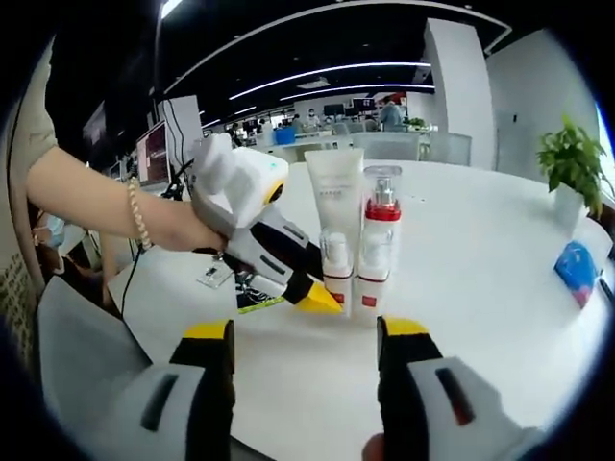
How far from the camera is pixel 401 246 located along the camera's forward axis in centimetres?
33.9

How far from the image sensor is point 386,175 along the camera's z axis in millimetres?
181

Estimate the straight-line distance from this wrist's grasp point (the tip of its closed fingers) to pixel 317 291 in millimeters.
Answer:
61

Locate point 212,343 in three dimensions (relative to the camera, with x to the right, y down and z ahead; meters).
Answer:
(-0.043, 0.053, 0.076)

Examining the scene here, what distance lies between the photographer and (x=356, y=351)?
0.187m

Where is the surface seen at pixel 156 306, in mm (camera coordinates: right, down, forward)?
(-276, 143, 278)

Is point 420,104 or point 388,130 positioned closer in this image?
point 388,130

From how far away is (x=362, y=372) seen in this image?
6.45 inches

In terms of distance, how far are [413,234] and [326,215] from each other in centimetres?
24.0

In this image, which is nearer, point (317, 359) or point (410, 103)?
point (317, 359)

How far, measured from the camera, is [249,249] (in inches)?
6.97

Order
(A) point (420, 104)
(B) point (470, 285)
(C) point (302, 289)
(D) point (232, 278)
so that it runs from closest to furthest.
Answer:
(C) point (302, 289), (B) point (470, 285), (D) point (232, 278), (A) point (420, 104)

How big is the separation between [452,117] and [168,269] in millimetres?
2824

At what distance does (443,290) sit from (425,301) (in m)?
0.037

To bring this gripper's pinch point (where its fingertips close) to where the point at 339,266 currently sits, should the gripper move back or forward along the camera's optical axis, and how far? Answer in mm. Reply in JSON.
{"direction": "forward", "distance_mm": 58}

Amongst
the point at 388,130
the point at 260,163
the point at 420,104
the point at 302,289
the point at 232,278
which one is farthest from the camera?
the point at 420,104

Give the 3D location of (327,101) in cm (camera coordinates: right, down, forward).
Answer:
(60.4, -360.6, 482.4)

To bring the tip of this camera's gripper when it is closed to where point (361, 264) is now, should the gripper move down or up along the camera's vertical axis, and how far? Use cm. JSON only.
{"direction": "up", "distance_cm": 2.3}

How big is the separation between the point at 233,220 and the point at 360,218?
13.2 cm

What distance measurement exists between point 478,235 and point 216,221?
463 mm

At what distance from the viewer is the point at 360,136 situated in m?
1.200

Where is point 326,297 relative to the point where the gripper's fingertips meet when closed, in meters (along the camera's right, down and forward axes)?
(0.009, 0.011, 0.064)

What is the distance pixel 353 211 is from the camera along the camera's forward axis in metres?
0.209

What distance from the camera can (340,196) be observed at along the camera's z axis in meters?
0.205

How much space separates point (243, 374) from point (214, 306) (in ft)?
0.424

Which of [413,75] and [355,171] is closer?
[355,171]

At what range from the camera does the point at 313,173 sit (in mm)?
206
